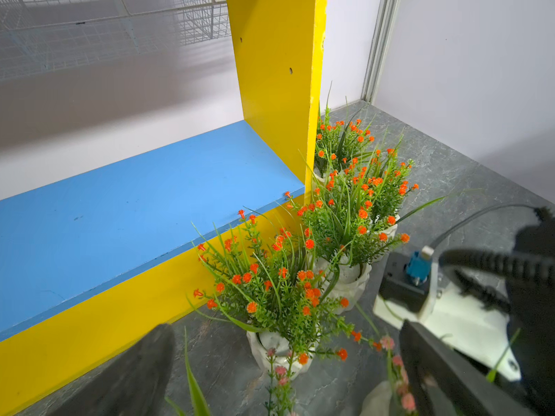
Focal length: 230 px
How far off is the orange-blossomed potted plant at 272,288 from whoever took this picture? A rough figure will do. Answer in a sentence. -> From the viewpoint of this photo, the orange-blossomed potted plant at 272,288 is 9 in away.
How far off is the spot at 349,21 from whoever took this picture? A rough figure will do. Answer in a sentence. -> From the viewpoint of this photo, the spot at 349,21 is 25 in away.
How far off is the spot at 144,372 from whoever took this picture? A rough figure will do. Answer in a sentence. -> From the viewpoint of this photo, the spot at 144,372 is 3 in away.
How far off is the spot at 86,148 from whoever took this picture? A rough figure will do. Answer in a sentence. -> From the viewpoint of this photo, the spot at 86,148 is 19 in away.
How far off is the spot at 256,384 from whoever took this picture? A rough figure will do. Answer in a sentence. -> From the viewpoint of this photo, the spot at 256,384 is 12 in away.
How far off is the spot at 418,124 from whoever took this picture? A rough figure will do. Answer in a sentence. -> From the viewpoint of this photo, the spot at 418,124 is 26 in away.
